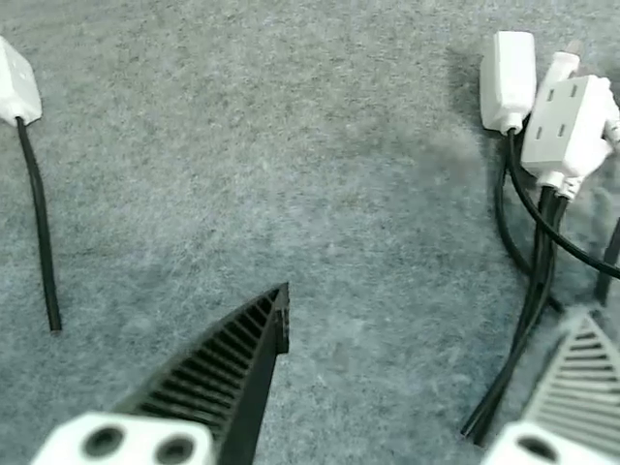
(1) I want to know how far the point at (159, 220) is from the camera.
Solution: 235 mm
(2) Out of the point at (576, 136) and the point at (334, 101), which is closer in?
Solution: The point at (576, 136)
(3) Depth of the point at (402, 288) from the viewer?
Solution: 214 mm
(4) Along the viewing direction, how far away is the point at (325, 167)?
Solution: 243 mm
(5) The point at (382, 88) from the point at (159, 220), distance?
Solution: 150 mm
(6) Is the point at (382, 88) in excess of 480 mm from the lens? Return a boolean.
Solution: False
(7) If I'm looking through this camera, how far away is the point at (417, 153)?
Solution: 244 mm
